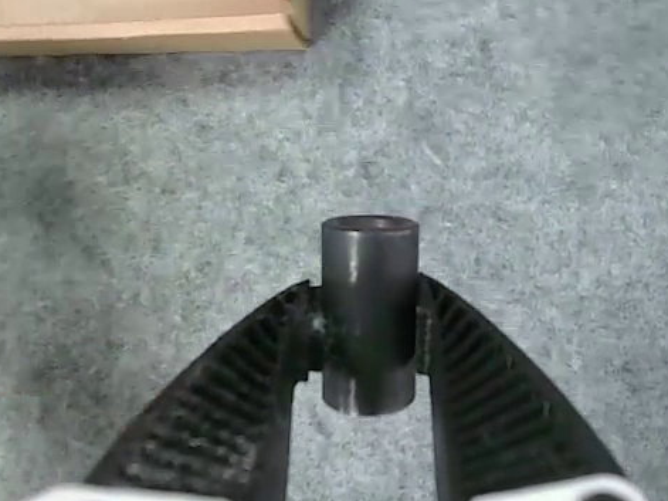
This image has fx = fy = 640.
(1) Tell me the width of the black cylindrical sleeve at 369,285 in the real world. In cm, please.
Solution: I'd estimate 1.9 centimeters.
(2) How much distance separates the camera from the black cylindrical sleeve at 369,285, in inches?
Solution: That's 4.8 inches.
